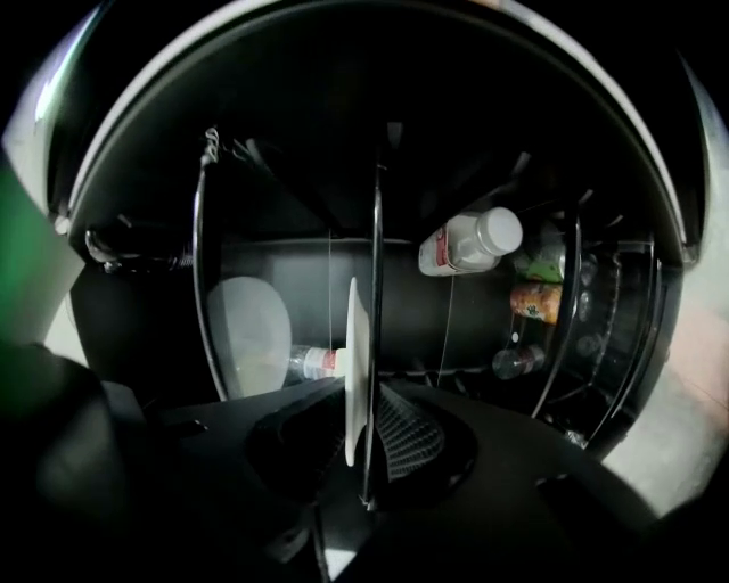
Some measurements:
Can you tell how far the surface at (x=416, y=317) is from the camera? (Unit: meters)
0.325 m
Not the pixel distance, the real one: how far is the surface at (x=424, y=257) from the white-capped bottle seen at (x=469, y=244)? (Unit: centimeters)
11.2 cm
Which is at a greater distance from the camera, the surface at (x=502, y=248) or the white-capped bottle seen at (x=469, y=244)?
the white-capped bottle seen at (x=469, y=244)
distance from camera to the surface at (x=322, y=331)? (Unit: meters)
0.337 m
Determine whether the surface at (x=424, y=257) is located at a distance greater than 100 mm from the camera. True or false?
true
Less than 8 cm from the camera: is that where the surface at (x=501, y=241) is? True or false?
false
